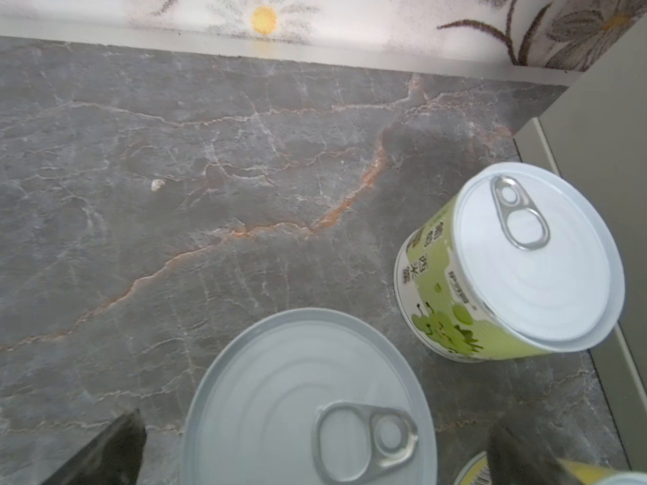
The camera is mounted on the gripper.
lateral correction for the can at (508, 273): right
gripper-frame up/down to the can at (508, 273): up 1.3 centimetres
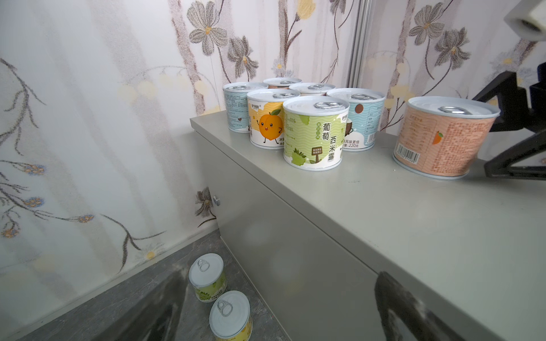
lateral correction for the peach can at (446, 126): right
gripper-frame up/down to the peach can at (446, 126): up 4.2 centimetres
